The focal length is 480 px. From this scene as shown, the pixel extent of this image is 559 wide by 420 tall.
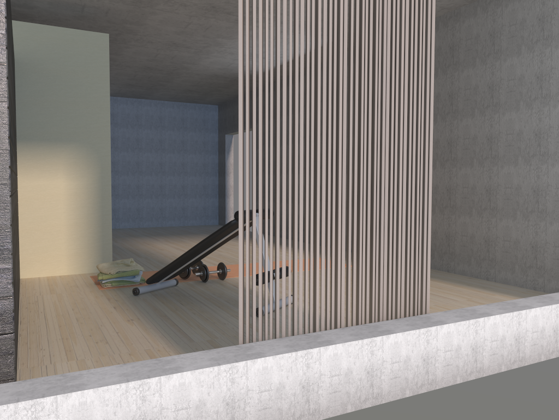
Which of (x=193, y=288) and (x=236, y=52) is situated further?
(x=236, y=52)

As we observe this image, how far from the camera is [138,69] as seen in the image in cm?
774

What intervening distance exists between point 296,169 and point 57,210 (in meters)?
3.64

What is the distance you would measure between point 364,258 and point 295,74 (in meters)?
0.93

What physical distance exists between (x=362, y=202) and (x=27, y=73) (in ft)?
13.0

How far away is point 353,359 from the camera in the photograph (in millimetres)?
2103

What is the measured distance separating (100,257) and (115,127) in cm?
572

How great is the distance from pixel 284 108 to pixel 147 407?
1.31 m

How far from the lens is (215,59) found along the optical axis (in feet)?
23.4

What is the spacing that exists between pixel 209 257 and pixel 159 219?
4845 millimetres

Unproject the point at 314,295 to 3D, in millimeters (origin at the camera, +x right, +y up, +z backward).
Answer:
(164, -401, -2287)

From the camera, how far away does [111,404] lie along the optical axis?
5.36 ft

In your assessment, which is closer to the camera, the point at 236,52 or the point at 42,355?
the point at 42,355

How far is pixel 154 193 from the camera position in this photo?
10.6 metres

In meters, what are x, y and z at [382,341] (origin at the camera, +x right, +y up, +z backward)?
(0.46, -0.59, -2.18)

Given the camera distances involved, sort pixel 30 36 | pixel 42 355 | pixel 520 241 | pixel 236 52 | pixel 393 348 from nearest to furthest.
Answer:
pixel 393 348
pixel 42 355
pixel 520 241
pixel 30 36
pixel 236 52

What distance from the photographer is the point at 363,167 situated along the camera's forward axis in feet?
7.68

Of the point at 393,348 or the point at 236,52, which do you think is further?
the point at 236,52

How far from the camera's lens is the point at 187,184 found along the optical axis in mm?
10968

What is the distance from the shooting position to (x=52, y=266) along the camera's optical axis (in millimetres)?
4940

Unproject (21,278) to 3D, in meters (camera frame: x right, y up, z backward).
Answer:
(-2.57, -0.68, -4.82)

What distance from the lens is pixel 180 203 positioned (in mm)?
10916

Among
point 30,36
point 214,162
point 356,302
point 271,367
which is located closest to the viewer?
point 271,367
